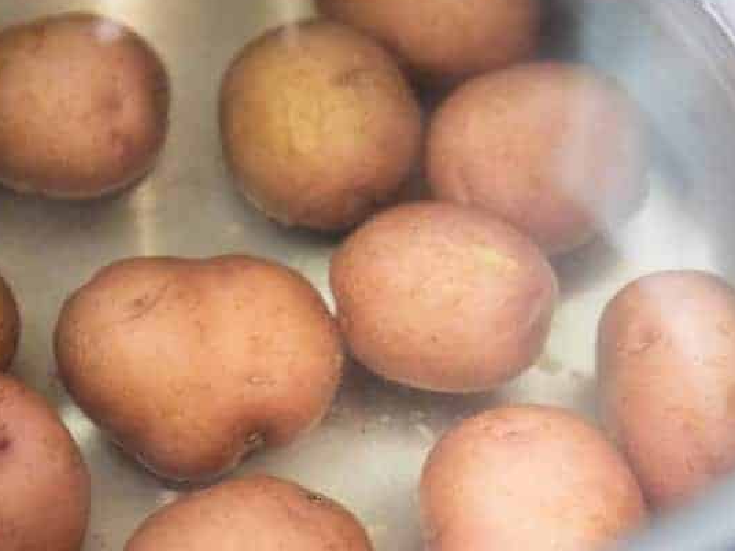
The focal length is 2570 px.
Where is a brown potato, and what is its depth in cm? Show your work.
Pixel: (199, 359)
Opposite edges: (54, 348), (342, 365)
Span in the image = sqrt((342 - 54)**2 + (365 - 348)**2) = 289 px
True span ~ 6.4 cm
Distance from the camera = focal length * true span / span in the image = 2570 * 6.4 / 289 = 56.9 cm
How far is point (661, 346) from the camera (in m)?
0.578
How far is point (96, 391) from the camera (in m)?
0.571
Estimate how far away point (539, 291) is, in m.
0.584
